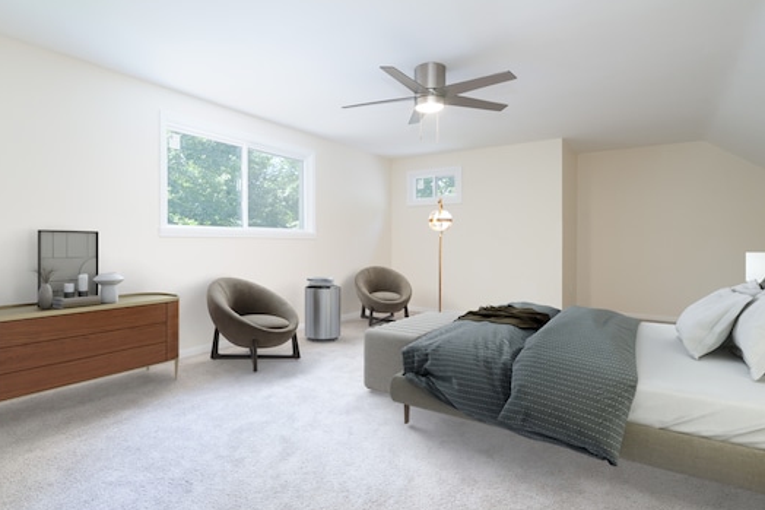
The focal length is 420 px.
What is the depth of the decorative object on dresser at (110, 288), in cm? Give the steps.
Edges: (108, 272), (108, 303)
True size ~ 24.2 cm
Size in pixels = 303 - 272 = 31 px
Distance from the camera = focal length * true size / size in pixels = 420 * 24.2 / 31 = 327.9 cm
